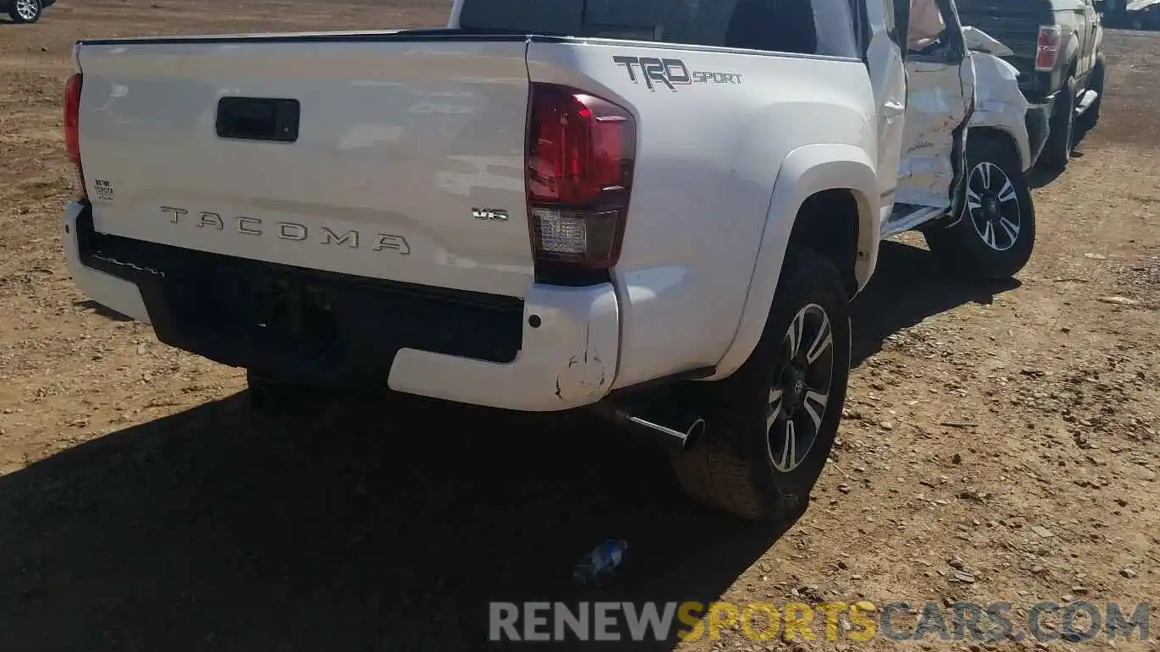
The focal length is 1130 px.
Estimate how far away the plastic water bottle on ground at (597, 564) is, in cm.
355.5
